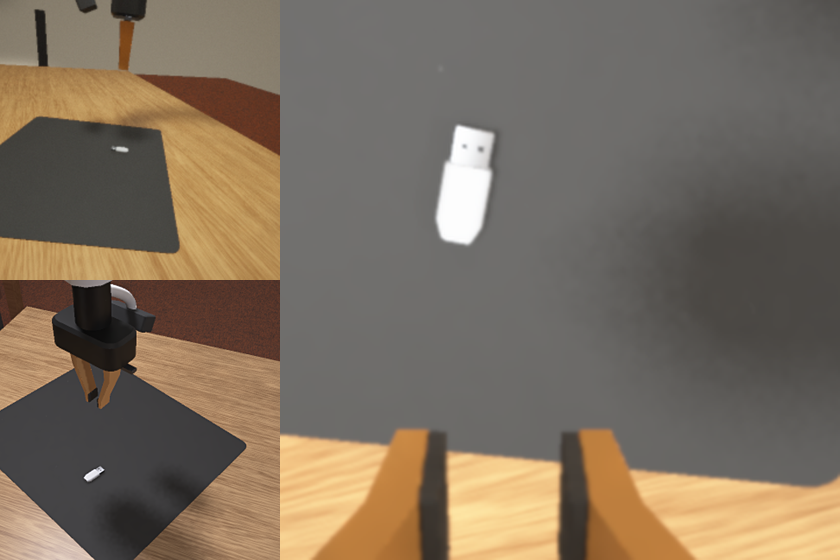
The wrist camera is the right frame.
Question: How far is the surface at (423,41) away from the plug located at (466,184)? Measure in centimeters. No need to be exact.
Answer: 5 cm

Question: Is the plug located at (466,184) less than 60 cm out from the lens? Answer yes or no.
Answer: yes

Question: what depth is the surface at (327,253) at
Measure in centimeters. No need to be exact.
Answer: 29 cm

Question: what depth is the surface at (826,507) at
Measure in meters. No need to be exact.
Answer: 0.34 m

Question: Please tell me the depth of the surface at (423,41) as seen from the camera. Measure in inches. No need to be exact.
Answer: 10 in

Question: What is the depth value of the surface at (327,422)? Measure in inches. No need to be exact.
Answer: 12 in

